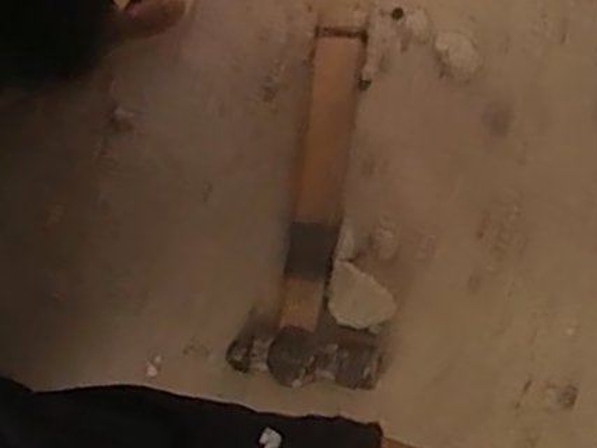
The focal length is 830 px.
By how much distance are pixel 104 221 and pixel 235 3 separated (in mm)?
211

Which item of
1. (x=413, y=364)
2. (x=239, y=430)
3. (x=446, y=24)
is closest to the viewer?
(x=239, y=430)

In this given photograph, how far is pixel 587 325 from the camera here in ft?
2.06

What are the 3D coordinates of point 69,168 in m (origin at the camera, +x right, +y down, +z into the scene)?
(-0.182, -0.044, 0.666)

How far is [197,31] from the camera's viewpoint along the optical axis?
0.69 m

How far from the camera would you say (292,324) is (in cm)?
61.2

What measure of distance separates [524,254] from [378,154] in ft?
0.46

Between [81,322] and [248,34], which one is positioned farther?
[248,34]

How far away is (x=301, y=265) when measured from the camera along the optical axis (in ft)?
2.07

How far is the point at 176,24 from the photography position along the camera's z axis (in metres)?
0.68

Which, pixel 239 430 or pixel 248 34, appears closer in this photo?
pixel 239 430

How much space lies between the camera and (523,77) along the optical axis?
2.208 ft

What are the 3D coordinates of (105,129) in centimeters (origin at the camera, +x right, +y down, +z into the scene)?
(-15.5, -7.6, 67.3)

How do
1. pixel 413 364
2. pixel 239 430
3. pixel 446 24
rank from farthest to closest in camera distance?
pixel 446 24
pixel 413 364
pixel 239 430

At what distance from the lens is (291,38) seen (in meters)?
0.69

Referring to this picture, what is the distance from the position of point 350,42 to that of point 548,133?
176 millimetres

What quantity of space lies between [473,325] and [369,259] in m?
0.09

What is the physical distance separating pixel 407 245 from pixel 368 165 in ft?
0.23

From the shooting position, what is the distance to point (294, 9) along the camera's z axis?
2.278ft

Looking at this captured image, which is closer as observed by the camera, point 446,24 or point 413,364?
point 413,364

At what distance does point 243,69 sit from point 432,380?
28.9cm

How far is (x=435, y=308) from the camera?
2.070 feet

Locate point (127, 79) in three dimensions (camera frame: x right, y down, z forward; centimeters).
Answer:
(-13.8, -11.7, 67.6)
